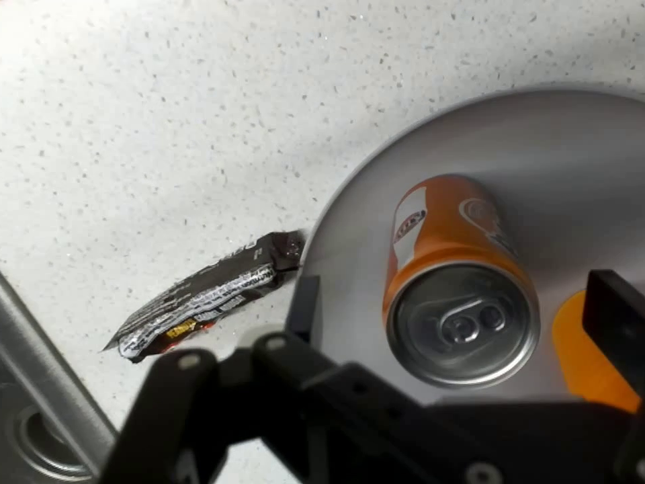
Is the surface at (409, 465) less than 2 in out from the lens?
A. Yes
B. No
-> B.
Is the surface at (305, 162) less than 20 in out from the lens?
A. Yes
B. No
-> A.
Is the surface at (343, 391) less than 2 in out from the lens?
A. Yes
B. No
-> B.
